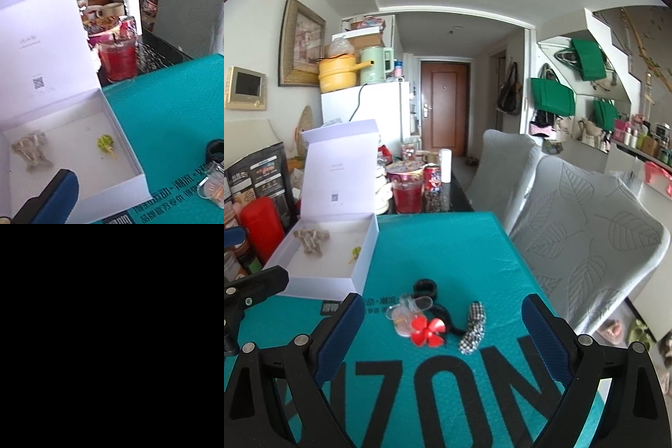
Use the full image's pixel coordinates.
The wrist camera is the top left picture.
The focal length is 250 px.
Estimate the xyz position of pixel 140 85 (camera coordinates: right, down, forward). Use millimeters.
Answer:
(60, -56, 519)

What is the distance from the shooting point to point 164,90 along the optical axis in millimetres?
493

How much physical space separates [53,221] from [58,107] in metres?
0.37

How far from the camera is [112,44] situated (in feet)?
1.65

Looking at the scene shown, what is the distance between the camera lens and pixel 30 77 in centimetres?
44.1

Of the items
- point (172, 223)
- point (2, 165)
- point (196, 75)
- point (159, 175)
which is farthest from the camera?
point (196, 75)

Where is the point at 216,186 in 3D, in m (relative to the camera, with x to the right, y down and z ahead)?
(0.133, 0.101, 0.289)

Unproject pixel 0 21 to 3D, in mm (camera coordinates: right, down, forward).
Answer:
(-238, -174, 437)

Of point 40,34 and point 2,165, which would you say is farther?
point 40,34

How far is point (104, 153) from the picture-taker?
399 mm

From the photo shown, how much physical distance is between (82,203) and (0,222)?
8.47 inches

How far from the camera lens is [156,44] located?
28.25 inches

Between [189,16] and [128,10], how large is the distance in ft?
0.91

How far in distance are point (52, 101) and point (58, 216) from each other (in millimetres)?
366

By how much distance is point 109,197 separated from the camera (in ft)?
0.95

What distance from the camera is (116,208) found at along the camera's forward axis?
0.31 m

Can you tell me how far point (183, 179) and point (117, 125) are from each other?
130 millimetres

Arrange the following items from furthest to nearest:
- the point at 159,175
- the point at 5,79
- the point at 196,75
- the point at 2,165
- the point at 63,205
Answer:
the point at 196,75
the point at 5,79
the point at 2,165
the point at 159,175
the point at 63,205

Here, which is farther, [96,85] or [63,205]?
[96,85]

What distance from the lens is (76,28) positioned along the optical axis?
450 mm

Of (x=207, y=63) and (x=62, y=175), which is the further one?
(x=207, y=63)

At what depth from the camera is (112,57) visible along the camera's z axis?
0.53 metres

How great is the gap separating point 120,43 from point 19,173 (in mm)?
324
